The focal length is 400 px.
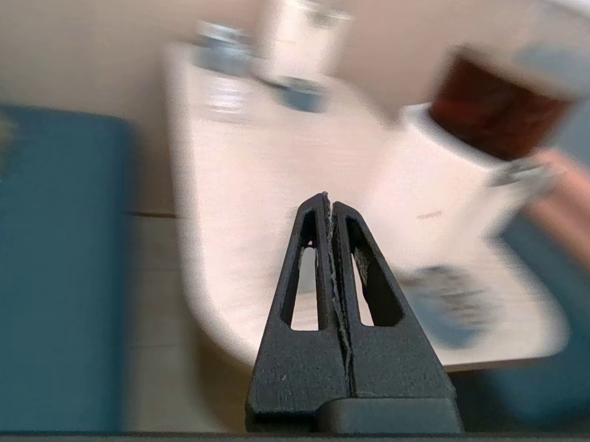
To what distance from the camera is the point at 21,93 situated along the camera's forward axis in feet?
4.290

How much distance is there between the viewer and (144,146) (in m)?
1.557

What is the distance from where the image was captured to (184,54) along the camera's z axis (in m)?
1.249

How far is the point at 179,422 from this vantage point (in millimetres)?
1050

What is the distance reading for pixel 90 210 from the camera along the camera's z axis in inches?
39.94

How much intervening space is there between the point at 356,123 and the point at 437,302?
0.732m

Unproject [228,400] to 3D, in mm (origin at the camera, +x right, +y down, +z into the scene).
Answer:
(-190, 518, 1142)

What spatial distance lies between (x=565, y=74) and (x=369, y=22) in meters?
1.052

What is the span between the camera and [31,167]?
1079 millimetres

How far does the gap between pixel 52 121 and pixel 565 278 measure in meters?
1.769

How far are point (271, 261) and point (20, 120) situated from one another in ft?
3.590

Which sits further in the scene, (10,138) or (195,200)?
(10,138)

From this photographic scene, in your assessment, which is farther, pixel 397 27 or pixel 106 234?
pixel 397 27

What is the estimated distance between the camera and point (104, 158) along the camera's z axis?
1.208 m

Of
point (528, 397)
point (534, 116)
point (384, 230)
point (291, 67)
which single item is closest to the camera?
point (534, 116)

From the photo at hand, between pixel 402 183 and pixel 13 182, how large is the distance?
973 millimetres

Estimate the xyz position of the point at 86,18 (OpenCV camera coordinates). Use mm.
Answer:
(-641, -622, 1219)

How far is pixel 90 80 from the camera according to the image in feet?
4.410

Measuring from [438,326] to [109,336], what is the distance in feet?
1.970

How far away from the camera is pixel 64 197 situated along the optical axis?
1027 mm

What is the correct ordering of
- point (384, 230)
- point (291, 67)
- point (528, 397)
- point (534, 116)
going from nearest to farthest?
point (534, 116), point (384, 230), point (528, 397), point (291, 67)

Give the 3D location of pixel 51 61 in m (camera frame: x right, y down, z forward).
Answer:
(-0.782, -0.512, 1.270)
